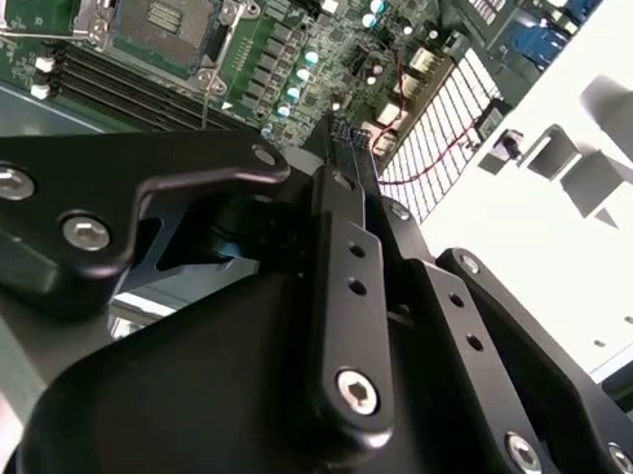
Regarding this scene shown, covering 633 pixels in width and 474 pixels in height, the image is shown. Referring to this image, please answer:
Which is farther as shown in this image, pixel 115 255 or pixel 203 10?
pixel 203 10

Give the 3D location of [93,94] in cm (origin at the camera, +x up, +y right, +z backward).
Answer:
(9.7, -15.3, -34.5)

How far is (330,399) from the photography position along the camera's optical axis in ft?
0.212

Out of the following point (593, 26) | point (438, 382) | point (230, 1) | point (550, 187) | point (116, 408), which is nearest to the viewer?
point (116, 408)

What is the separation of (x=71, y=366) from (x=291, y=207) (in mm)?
63

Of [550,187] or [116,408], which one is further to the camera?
[550,187]

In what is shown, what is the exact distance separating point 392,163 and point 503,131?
133 millimetres

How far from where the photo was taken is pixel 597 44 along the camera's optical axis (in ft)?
0.571

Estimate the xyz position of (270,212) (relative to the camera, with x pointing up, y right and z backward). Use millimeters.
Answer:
(5, -10, -115)

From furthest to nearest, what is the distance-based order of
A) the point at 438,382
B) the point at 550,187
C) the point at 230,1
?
1. the point at 550,187
2. the point at 230,1
3. the point at 438,382

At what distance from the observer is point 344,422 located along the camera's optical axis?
6.3cm

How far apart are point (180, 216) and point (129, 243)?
0.025 m

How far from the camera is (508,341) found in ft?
0.361

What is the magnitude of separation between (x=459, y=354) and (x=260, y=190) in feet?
0.175

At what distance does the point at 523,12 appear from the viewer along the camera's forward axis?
208mm

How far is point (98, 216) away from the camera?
0.076m

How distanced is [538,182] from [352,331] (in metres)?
0.370

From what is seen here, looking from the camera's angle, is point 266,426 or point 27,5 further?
point 27,5

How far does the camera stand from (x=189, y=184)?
9.7 cm

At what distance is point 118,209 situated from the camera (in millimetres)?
80

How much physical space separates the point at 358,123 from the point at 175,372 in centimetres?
28.5

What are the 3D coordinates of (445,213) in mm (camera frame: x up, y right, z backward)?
(10, 54, -218)

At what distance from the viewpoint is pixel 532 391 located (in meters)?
0.104
